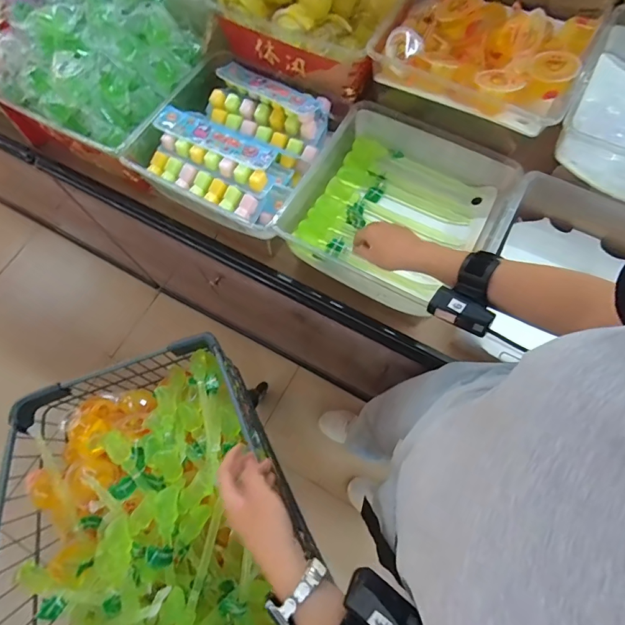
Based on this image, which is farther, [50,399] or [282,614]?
[50,399]

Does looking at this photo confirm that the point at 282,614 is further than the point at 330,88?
No

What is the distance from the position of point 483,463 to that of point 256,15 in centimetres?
70.6

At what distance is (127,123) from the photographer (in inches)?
27.26

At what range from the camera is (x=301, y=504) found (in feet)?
3.95

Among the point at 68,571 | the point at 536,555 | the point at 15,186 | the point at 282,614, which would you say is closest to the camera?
the point at 536,555

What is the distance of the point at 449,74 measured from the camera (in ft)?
1.91

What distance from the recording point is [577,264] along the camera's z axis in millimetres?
664

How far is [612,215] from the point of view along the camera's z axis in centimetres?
61.7

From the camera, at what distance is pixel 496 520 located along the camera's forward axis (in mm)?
216

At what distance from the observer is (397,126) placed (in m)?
0.68

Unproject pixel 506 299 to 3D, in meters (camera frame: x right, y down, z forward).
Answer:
(0.221, -0.015, 0.454)

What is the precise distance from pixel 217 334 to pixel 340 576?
2.644 feet

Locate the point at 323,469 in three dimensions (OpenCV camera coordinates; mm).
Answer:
(36, 497, 1253)

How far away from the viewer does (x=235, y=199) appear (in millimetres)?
653

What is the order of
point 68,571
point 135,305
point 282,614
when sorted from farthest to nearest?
point 135,305, point 68,571, point 282,614

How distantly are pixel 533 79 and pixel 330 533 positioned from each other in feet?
3.91

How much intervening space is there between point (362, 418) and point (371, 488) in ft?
1.19

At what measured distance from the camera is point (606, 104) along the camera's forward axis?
611 mm

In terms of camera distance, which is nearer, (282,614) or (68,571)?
(282,614)

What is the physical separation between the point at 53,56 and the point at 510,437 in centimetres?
85.0

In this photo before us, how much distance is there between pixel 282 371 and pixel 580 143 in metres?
1.00

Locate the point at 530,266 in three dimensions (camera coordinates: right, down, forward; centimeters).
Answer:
(24.1, -5.0, 43.8)
